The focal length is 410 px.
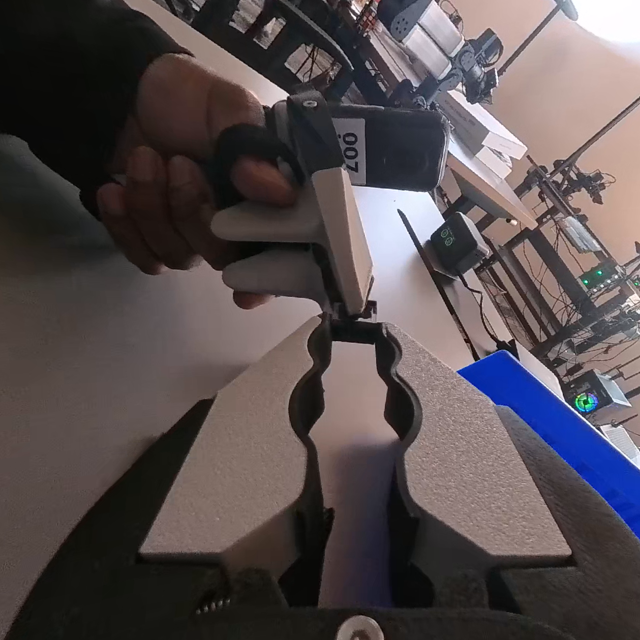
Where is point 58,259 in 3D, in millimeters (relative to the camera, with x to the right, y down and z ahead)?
(-132, -28, 231)

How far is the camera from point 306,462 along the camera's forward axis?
0.08m

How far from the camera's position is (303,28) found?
1.10 m

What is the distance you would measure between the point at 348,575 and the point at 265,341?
15.3cm

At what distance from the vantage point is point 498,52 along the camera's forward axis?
1.27m

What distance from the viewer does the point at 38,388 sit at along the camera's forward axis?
0.18 m

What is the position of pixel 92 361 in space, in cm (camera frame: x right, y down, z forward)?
(-10.5, 2.2, 20.6)

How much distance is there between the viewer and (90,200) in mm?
250

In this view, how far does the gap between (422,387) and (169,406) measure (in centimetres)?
15.4

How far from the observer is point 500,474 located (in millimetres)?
72

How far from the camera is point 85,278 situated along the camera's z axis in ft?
0.76

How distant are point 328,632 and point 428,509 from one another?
0.03 m

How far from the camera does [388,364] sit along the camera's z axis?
0.402 ft

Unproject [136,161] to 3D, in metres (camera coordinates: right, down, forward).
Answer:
(-0.082, -0.070, 0.208)

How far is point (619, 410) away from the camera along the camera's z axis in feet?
7.80
